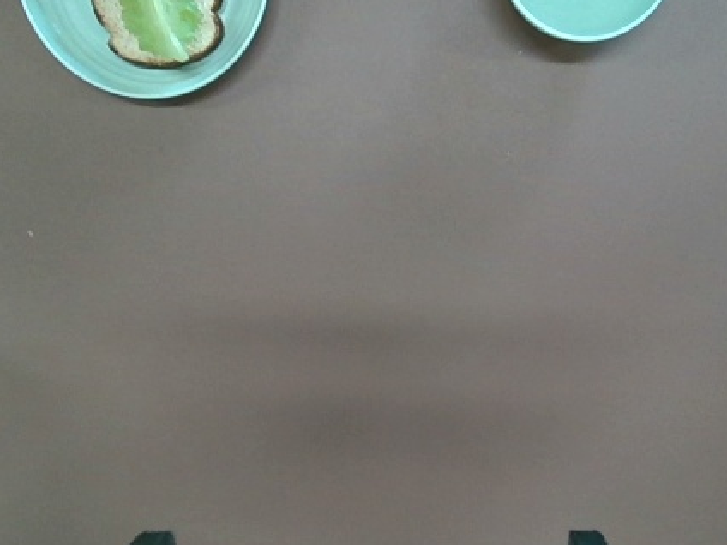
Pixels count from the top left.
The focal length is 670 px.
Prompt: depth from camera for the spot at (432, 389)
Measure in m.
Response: 0.591 m.

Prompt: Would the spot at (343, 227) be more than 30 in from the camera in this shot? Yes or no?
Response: No.

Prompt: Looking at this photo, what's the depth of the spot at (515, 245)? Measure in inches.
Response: 22.3 in.

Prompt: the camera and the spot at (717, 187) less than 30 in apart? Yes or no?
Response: Yes.

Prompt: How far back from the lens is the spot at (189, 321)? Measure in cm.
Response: 60.0 cm.

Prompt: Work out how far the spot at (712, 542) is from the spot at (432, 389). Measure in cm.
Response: 30.5 cm.

